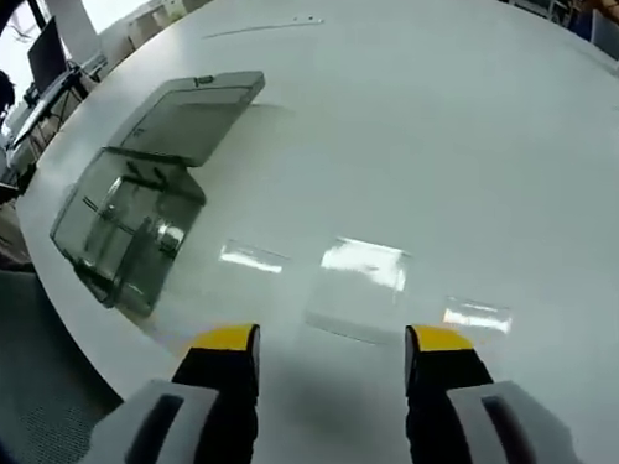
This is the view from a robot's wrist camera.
(1) depth from camera for the spot at (251, 313)
Report lengths in inches.
Solution: 6.2
(2) how far the spot at (348, 150) from the spot at (251, 313)
Report lengths in inches.
Solution: 5.7
(3) what is distance of the spot at (348, 150) to the camera
Report lengths in inches.
Solution: 8.0
(4) Check whether the spot at (280, 361) lies at a greater depth than the spot at (390, 175).
Solution: No
(5) Depth reading at the spot at (171, 108)? Report lengths in inches.
Solution: 9.8
